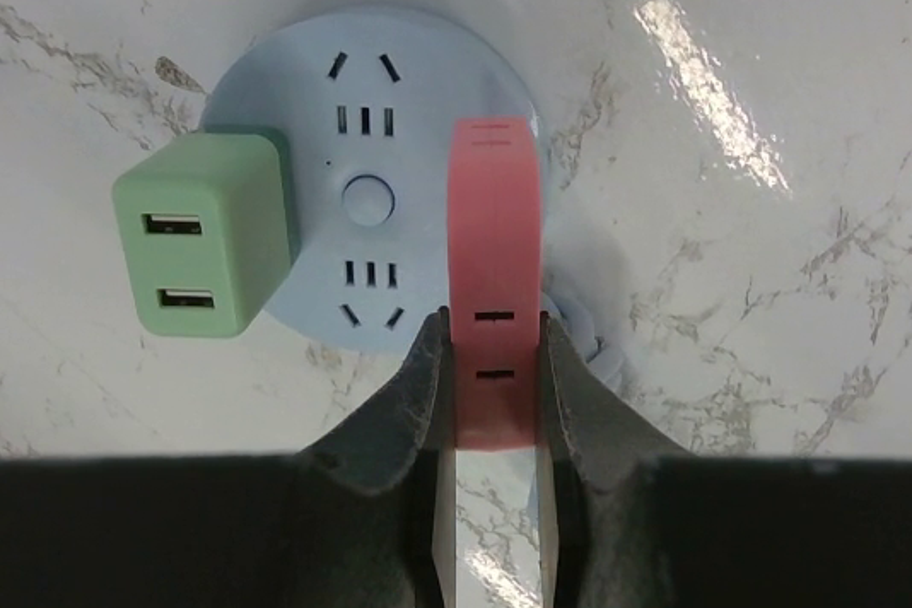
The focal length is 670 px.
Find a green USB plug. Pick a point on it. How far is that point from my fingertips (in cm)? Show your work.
Where the fingertips would meet: at (500, 332), depth ≈ 14.9 cm
Green USB plug: at (202, 216), depth ≈ 14.3 cm
Forward = object depth - fingertip depth = 14.3 - 14.9 = -0.6 cm
Right of the fingertips ≈ -6.4 cm
Down from the fingertips ≈ -2.6 cm
Distance = √(forward² + right² + down²) = √((-0.6)² + (-6.4)² + (-2.6)²) = 6.9 cm
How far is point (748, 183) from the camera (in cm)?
21.0
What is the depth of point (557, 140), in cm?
20.7
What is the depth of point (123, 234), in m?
0.144
